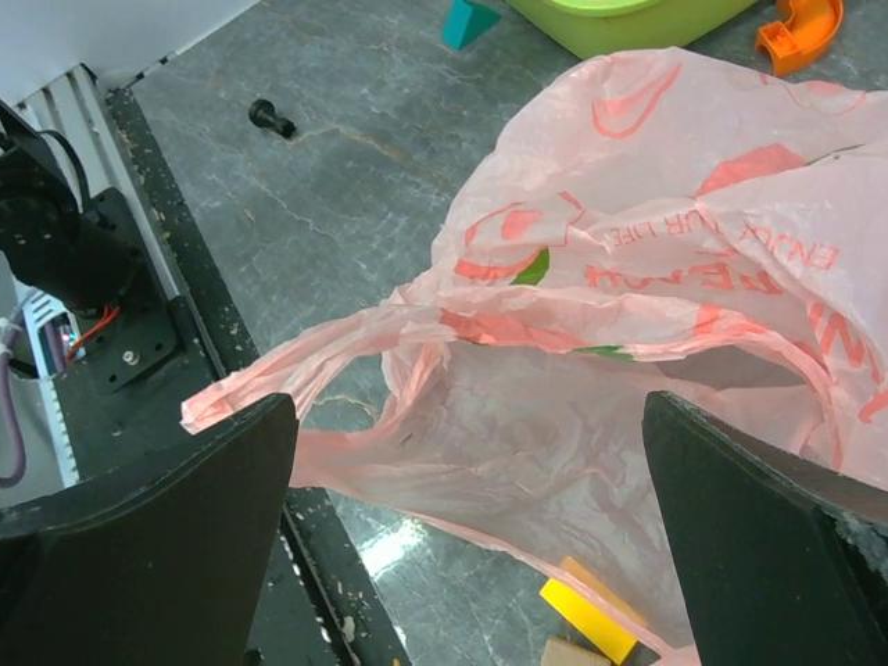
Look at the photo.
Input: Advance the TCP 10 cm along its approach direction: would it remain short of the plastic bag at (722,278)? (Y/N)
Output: N
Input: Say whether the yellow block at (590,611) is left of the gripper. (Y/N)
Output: N
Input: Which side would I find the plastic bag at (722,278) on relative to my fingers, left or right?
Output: right
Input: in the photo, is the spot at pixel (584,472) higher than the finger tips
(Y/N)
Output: N
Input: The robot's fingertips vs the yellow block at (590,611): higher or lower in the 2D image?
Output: higher
